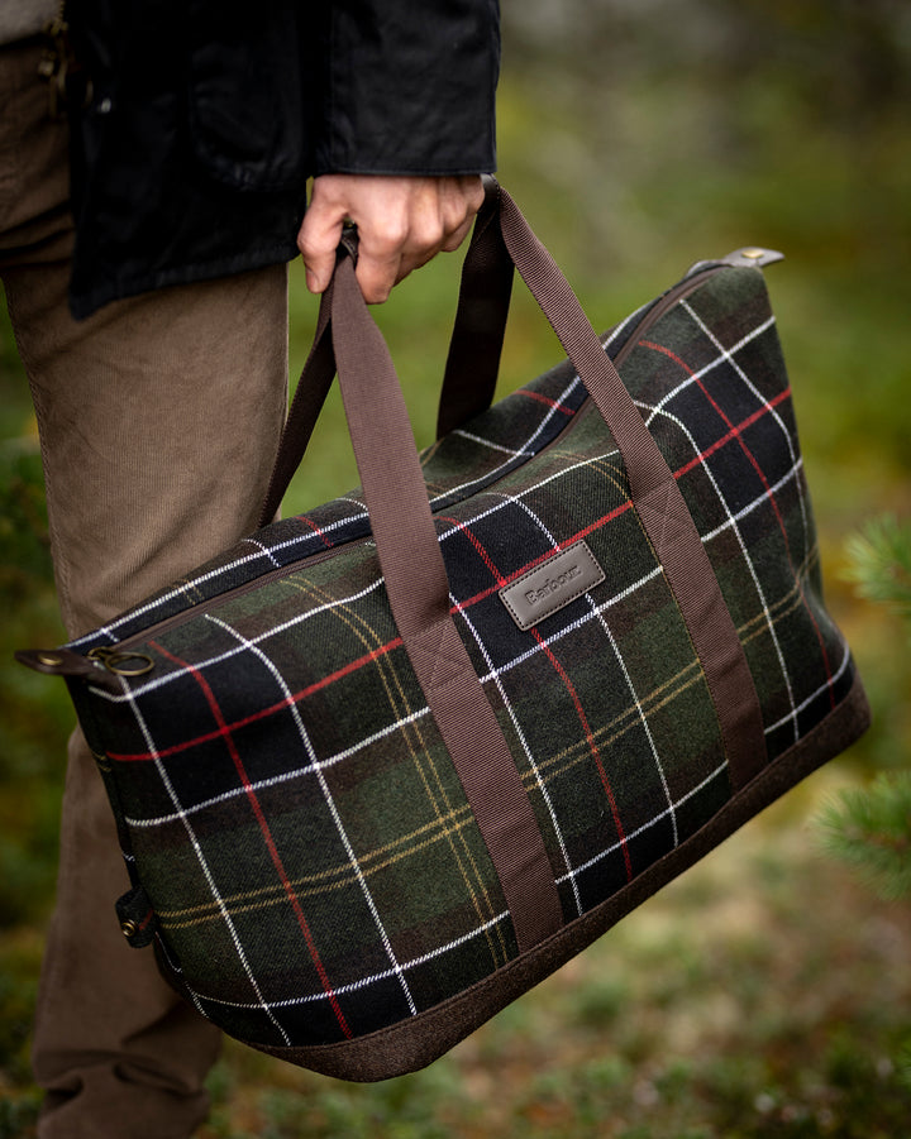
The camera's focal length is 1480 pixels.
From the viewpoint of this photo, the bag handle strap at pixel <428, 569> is 97.3 cm away.
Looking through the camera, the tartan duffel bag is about 99.3 cm away.
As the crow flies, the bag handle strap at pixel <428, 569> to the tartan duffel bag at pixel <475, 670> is 7.7 cm.
